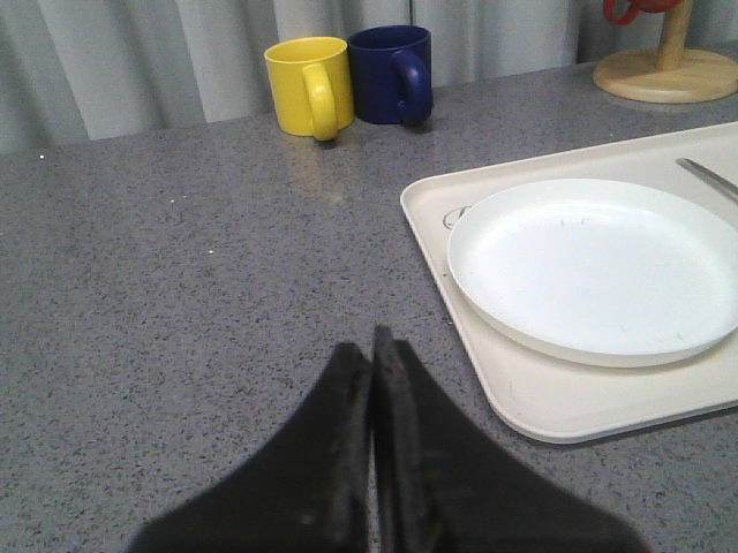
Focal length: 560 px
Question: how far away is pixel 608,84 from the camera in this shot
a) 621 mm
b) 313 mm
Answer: a) 621 mm

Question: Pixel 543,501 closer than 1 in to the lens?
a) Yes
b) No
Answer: b) No

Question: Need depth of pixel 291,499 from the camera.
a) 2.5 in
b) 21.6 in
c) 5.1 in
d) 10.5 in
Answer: a) 2.5 in

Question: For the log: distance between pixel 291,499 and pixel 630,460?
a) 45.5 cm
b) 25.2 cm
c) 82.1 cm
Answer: b) 25.2 cm

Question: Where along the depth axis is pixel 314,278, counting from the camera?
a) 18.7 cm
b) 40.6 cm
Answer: b) 40.6 cm

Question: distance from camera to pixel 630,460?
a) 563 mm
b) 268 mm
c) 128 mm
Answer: b) 268 mm

